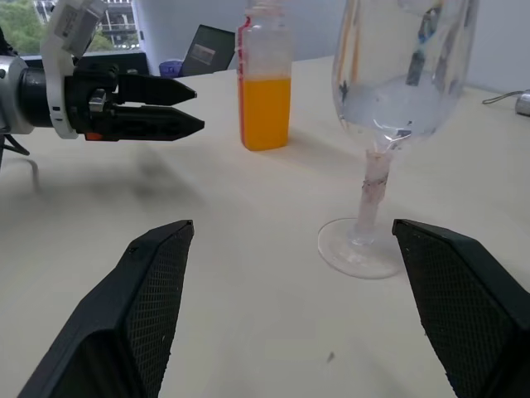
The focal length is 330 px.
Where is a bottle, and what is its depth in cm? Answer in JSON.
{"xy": [263, 47], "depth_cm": 33.9}
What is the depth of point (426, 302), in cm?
8.6
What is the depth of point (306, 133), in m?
0.439
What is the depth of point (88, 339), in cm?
5.6
